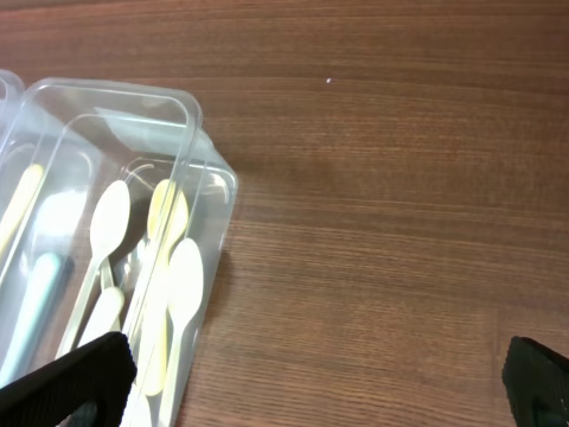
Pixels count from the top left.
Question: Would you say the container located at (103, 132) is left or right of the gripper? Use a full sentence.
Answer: The lateral correction needed for the container located at (103, 132) is to the left.

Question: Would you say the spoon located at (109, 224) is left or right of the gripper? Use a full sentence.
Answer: The lateral correction needed for the spoon located at (109, 224) is to the left.

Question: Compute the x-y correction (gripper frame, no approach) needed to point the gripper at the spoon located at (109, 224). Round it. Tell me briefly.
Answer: Go 17 centimetres to the left and 6 centimetres down.

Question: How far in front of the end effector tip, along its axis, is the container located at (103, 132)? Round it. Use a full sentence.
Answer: Along where the gripper points, the separation between its tips and the container located at (103, 132) is 22 centimetres.

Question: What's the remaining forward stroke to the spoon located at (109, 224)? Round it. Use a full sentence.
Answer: The forward offset of the spoon located at (109, 224) from the gripper's fingertips along the tool axis is 20 centimetres.

